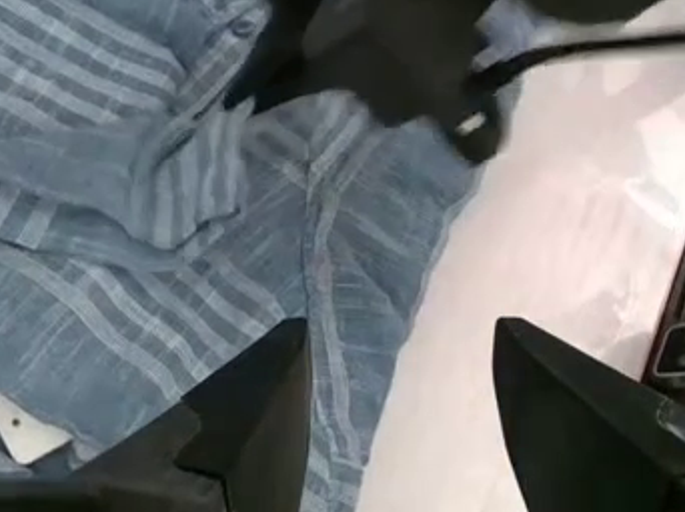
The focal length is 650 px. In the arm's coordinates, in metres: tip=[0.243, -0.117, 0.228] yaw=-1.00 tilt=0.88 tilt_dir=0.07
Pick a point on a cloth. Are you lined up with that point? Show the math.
Cloth: pixel (1, 213)
Where the gripper would land, going straight down: (117, 444)
Gap right in the picture ≈ -0.065 m
Gap up in the picture ≈ 0.090 m
Picture right, in the arm's axes = (cos(yaw), sin(yaw)) = (cos(-1.00), sin(-1.00)) = (0.540, -0.841)
Picture up, in the arm's axes = (-sin(yaw), cos(yaw)) = (0.841, 0.540)
Move = gap right · picture right + gap up · picture up = -0.065 · (0.540, -0.841) + 0.090 · (0.841, 0.540) = (0.041, 0.103) m
New position = tip + move = (0.243, -0.117) + (0.041, 0.103) = (0.284, -0.014) m
Distance to move = √(0.041² + 0.103²) = 0.111 m
Lined up (within 0.02 m)? 0.111 ≥ 0.02, so no
